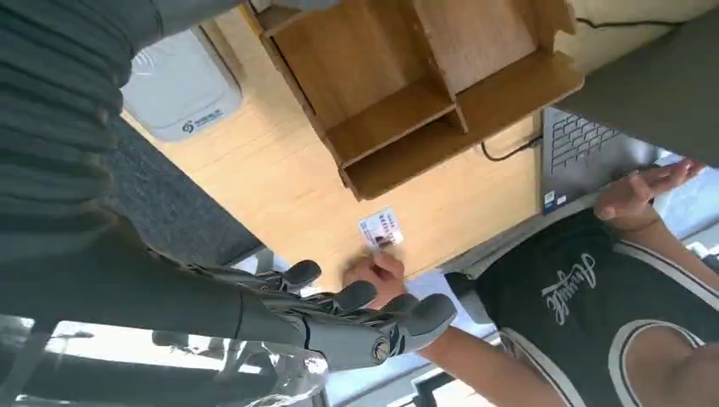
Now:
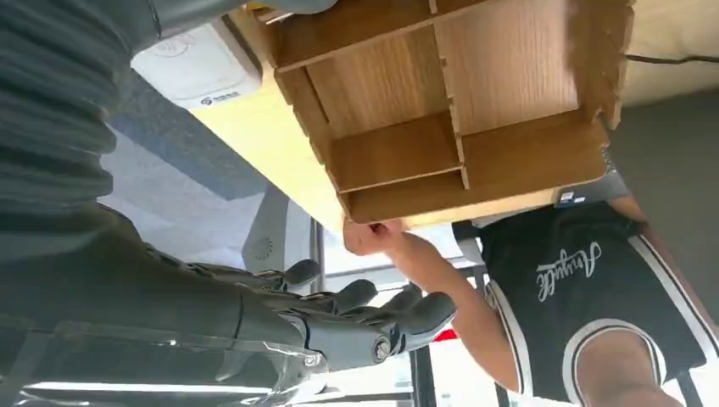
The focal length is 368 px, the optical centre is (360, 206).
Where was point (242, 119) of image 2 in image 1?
[223, 157]
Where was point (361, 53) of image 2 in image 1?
[336, 32]
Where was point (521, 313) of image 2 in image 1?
[545, 344]
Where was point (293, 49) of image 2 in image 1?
[277, 18]
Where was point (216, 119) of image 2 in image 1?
[195, 161]
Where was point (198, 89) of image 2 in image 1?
[179, 111]
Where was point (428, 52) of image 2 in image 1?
[395, 21]
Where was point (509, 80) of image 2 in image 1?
[470, 35]
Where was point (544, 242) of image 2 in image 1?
[539, 267]
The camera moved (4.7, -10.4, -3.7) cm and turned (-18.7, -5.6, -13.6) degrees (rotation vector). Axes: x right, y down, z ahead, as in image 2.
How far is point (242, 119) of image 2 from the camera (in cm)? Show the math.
In image 1: (223, 157)
Lens distortion: small
With the camera's turn undone = (223, 157) rotated by (18.7, 5.6, 13.6) degrees = (281, -2)
Disparity in y = -2 − 119 = -121 px
Pixels from centre = -2 − 206 = -208 px
Depth = (focal length × move down − pixels from centre × move ahead) / disparity = (368 × (-10.4) − (-208) × (-3.7)) / (-121) = (-3827.2 − 769.6) / (-121) = -4596.8 / (-121) = 38.0 cm
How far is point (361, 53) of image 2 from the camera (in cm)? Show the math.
In image 1: (336, 32)
Lens distortion: small
With the camera's turn undone = (336, 32) rotated by (18.7, 5.6, 13.6) degrees = (440, -146)
Disparity in y = -146 − 53 = -199 px
Pixels from centre = -146 − 206 = -352 px
Depth = (focal length × move down − pixels from centre × move ahead) / disparity = (368 × (-10.4) − (-352) × (-3.7)) / (-199) = (-3827.2 − 1302.4) / (-199) = -5129.6 / (-199) = 25.8 cm
